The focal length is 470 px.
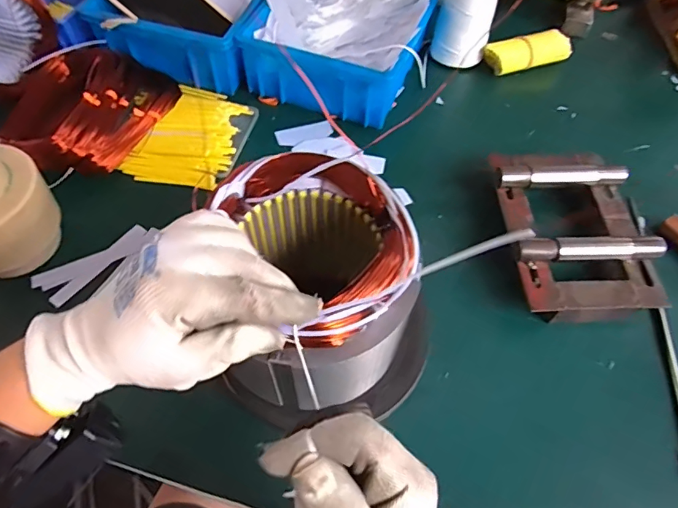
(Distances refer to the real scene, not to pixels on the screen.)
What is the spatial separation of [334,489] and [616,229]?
419 millimetres

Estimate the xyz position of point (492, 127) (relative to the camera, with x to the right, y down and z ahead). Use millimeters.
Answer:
(198, -163, 605)

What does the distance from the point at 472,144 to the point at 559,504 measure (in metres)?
0.399

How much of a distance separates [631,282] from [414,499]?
13.90 inches

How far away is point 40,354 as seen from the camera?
252mm

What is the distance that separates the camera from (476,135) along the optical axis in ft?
1.964

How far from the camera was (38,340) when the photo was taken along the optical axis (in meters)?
0.258

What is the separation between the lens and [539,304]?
43.2 centimetres

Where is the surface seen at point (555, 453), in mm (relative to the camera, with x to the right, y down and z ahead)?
(187, 172, 405)

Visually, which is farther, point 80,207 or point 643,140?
point 643,140

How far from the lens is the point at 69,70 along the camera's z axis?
1.937ft

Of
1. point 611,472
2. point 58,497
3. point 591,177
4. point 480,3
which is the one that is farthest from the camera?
point 58,497

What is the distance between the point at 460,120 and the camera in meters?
0.613

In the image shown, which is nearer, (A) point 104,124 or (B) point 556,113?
(A) point 104,124

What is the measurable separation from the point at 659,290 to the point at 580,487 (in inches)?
7.79

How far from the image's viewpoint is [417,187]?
0.546 m

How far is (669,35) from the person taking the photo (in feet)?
2.303

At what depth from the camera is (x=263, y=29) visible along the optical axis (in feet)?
1.913

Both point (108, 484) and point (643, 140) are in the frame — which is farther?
point (108, 484)

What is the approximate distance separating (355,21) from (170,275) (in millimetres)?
509

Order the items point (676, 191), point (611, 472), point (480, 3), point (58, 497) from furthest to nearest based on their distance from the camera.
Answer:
point (58, 497), point (480, 3), point (676, 191), point (611, 472)

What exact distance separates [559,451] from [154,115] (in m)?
0.554

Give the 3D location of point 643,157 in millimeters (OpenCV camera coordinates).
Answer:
(377, -120, 581)
